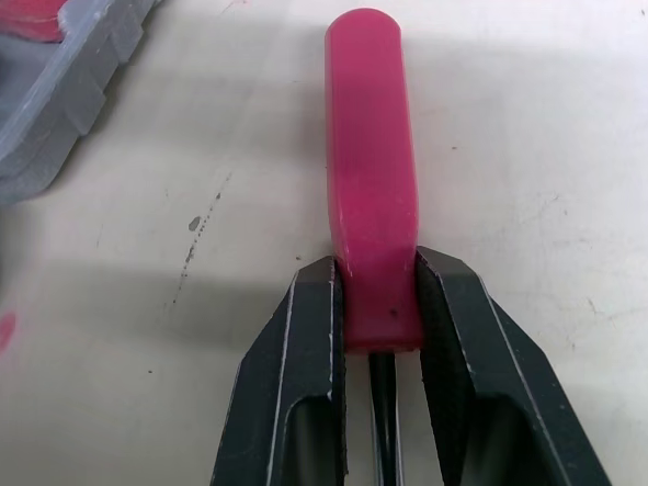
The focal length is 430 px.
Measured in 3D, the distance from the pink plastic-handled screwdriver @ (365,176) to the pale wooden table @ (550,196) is 5.5 centimetres.
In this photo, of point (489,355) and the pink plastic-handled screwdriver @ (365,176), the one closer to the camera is point (489,355).
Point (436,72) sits 13.0 centimetres from the camera.
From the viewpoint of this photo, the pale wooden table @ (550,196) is 11.3 centimetres away.
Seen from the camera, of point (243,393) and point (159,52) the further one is point (159,52).
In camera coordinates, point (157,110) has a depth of 12.5 centimetres.
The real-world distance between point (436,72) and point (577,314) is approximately 7.9 centimetres.
